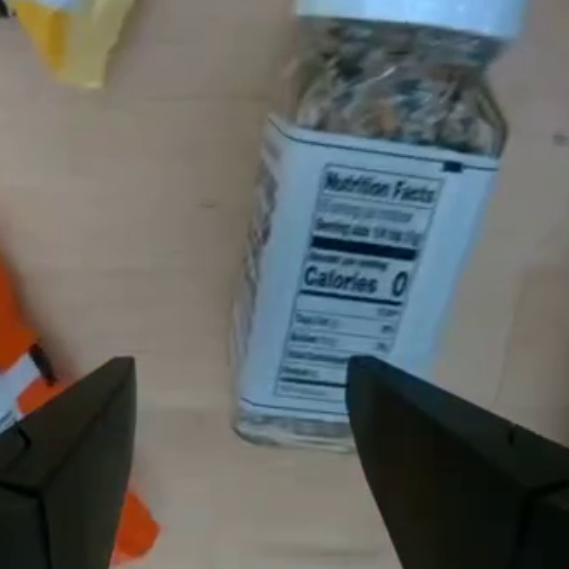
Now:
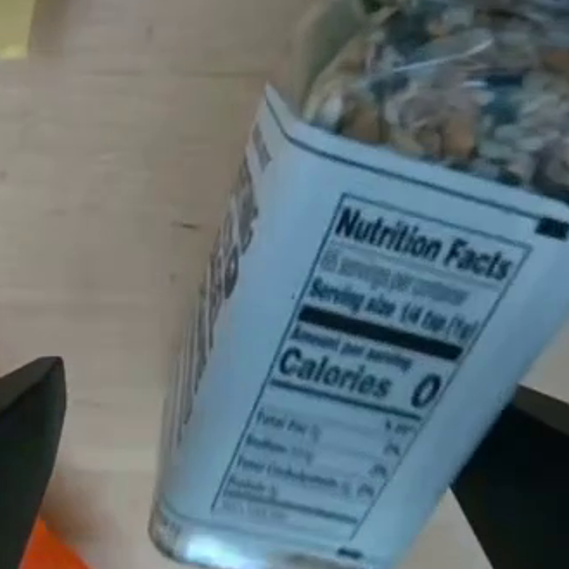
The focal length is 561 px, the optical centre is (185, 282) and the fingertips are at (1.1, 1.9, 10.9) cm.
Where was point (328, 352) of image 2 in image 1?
[333, 265]
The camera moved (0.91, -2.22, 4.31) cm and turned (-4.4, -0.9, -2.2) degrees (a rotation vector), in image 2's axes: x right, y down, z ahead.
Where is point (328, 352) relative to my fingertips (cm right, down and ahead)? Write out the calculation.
Same point in image 1: (333, 265)
Lens distortion: small
Without the rotation = (333, 265) rotated by (4.4, 0.9, 2.2) degrees = (345, 227)
Shift in y = 227 - 352 = -125 px
Pixels from centre = 227 - 282 = -55 px
Depth = (focal length × move down - pixels from centre × move ahead) / shift = (561 × (-2.22) - (-55) × 4.31) / (-125) = (-1245.42 - (-237.05)) / (-125) = -1008.37 / (-125) = 8.1 cm
Right of the camera = (x - centre x) × depth / focal length = (328 - 185) × 8.1 / 561 = 2.1 cm
Down from the camera = (y - centre y) × depth / focal length = (352 - 282) × 8.1 / 561 = 1.0 cm
Offset = (right, down, depth) - fingertips = (2.1, 1.0, 8.1) - (1.1, 1.9, 10.9) = (1.0, -0.9, -2.8) cm
Between the fingers? maybe
